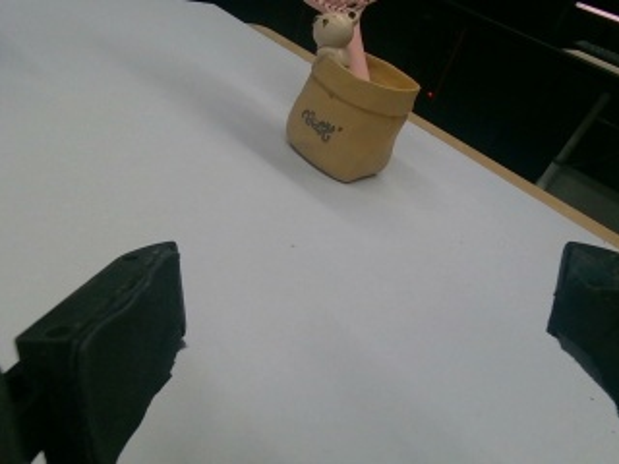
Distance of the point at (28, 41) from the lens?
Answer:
35.0 cm
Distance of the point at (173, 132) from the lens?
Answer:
30.3 cm
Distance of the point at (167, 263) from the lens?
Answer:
8.6 cm
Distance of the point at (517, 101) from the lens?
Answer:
157.7 cm
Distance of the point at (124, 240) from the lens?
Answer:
20.9 cm
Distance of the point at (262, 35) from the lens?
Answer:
58.2 cm
